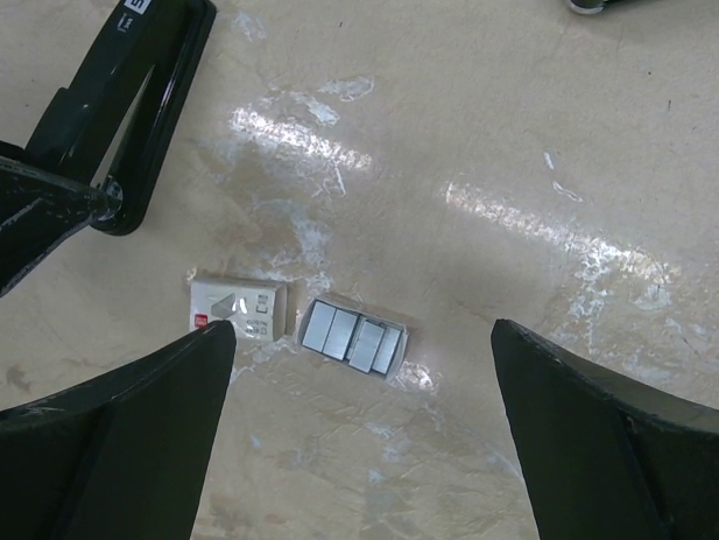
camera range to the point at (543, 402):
10.6 cm.
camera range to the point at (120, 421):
8.1 cm.
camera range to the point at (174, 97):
27.8 cm.
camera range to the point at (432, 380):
25.7 cm.
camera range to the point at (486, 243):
24.8 cm.
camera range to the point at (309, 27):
26.7 cm.
